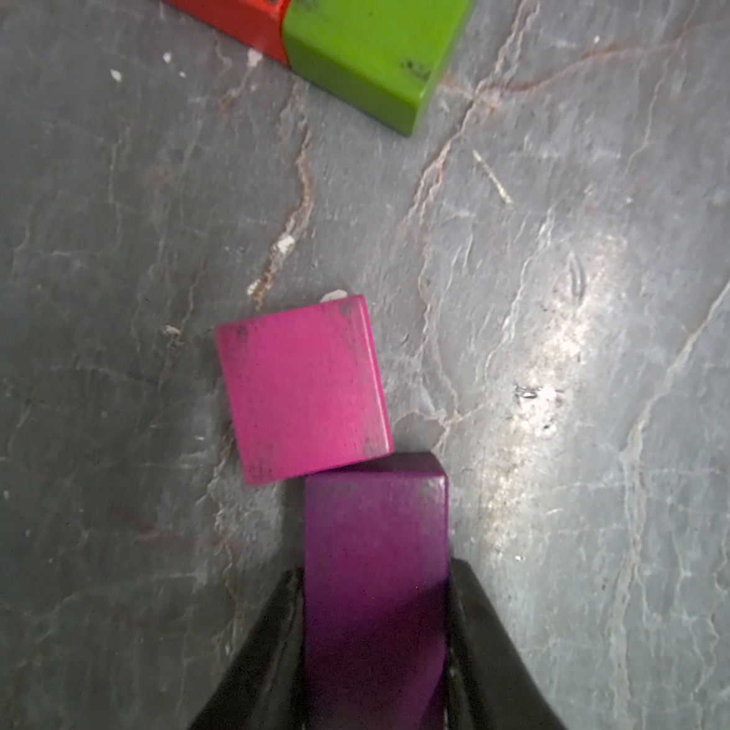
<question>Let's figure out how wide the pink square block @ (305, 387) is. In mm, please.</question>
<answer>About 30 mm</answer>
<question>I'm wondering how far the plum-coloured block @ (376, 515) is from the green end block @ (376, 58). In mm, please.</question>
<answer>About 83 mm</answer>
